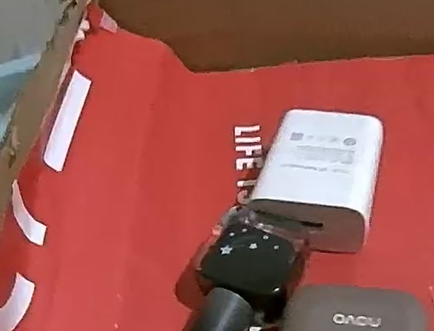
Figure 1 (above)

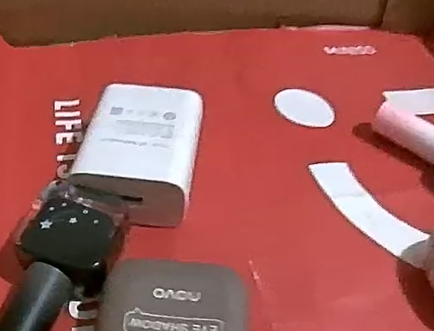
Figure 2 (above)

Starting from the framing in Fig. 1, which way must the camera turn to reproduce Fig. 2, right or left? Right.
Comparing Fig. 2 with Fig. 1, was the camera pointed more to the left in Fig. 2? No.
